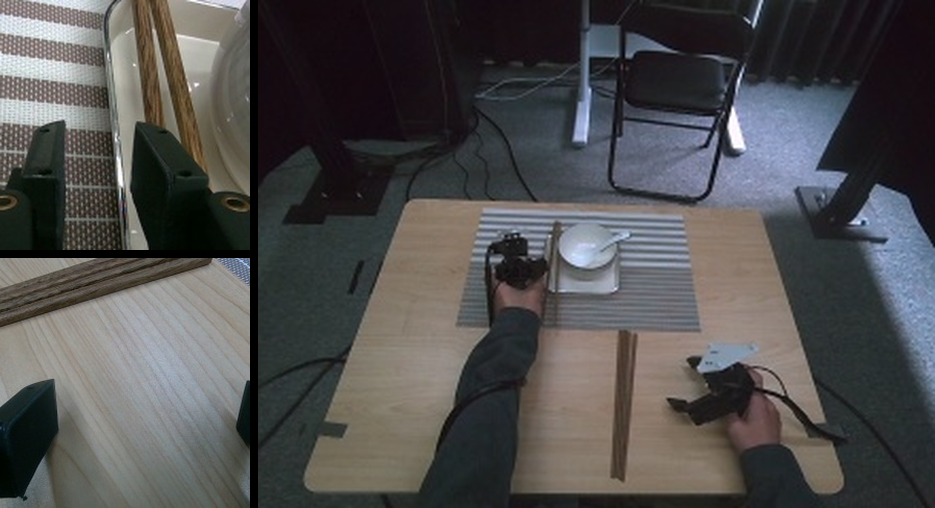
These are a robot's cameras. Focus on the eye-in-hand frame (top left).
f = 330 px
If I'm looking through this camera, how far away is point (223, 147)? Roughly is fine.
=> 128 millimeters.
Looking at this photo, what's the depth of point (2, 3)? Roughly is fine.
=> 150 millimeters.
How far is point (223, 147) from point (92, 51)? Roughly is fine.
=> 74 millimeters.
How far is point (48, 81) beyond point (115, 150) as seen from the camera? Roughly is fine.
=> 21 millimeters.
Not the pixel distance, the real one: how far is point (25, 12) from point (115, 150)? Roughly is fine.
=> 83 millimeters.
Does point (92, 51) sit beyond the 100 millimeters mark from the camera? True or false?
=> True.
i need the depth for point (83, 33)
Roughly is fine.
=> 162 millimeters.
